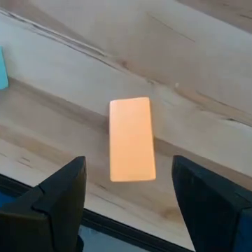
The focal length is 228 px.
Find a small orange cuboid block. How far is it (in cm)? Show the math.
Pixel: (132, 138)
Edges: (129, 98), (133, 181)
Size in pixels = sqrt((133 - 129)^2 + (181 - 98)^2) = 83 px
Real size ≈ 5.6 cm
Distance = focal length * real size / size in pixels = 228 * 5.6 / 83 = 15.4 cm
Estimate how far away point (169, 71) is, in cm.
15.4
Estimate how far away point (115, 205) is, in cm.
20.8
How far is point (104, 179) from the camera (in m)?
0.198
